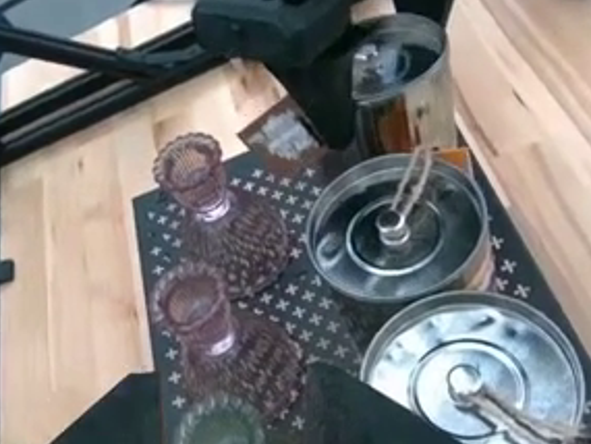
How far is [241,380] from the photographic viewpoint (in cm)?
36.1

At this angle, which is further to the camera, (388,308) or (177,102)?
(177,102)

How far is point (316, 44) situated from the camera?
258 mm

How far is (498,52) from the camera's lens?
657 mm

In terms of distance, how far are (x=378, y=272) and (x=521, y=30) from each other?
1.471 feet

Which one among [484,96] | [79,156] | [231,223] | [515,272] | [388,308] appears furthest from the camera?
[79,156]

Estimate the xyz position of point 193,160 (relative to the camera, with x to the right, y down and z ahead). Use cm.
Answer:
(-5.5, -3.2, 35.8)

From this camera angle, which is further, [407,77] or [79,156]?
[79,156]

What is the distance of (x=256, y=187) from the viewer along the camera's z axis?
1.494ft

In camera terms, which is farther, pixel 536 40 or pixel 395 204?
pixel 536 40

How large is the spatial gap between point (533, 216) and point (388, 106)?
0.252 m

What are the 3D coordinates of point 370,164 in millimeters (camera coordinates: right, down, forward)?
(33, -26, 324)

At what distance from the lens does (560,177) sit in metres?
0.562

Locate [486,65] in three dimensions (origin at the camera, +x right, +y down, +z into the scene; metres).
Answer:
(0.165, -0.138, 0.650)

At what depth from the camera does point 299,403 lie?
0.360 meters

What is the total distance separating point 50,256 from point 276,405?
1.305ft

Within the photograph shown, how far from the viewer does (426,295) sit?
0.281 meters

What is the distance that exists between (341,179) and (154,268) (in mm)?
166

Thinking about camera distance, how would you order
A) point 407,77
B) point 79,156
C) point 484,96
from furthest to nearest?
point 79,156
point 484,96
point 407,77

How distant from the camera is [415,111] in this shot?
0.344 meters

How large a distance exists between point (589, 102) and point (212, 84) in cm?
36.1

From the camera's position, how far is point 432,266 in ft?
0.959

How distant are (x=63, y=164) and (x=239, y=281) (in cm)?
41.8
